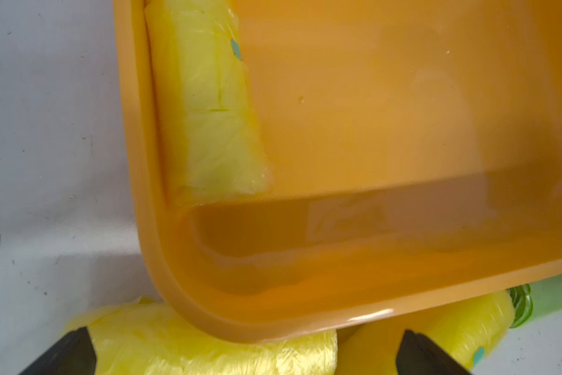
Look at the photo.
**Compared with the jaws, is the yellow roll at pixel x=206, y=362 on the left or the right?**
left

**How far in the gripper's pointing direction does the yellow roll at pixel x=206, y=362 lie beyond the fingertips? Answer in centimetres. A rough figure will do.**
3

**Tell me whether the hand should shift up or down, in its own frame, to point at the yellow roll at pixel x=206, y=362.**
down

